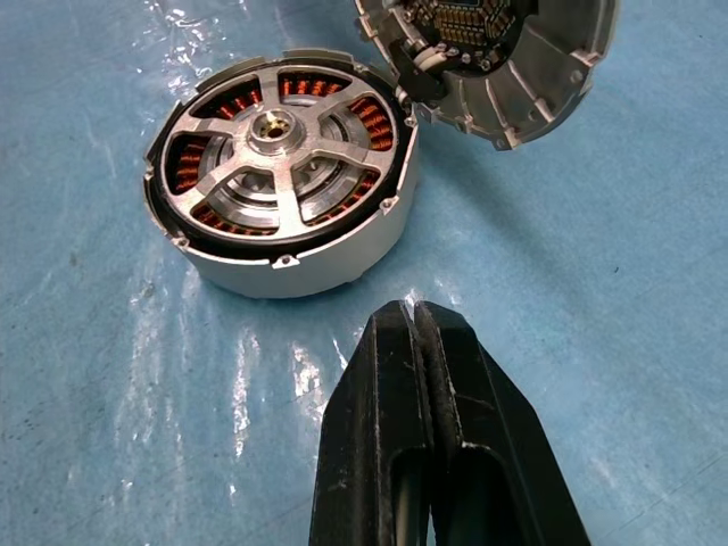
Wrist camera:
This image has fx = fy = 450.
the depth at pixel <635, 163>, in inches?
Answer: 6.7 in.
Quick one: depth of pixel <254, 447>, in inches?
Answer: 5.4 in.
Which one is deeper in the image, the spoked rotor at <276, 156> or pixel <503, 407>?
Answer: The spoked rotor at <276, 156>.
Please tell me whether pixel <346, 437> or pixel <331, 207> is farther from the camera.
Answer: Pixel <331, 207>.
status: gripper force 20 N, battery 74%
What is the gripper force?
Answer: 20 N
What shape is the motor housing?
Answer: The motor housing is round, like a short cylinder.
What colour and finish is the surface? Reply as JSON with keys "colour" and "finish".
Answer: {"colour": "blue", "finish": "shiny"}
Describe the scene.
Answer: An opened motor with copper windings and a spoked metal frame sits on a blue surface. Near the top edge is a separate metal cover with electronics inside. Black gripper jaws, close together, reach in from the bottom.
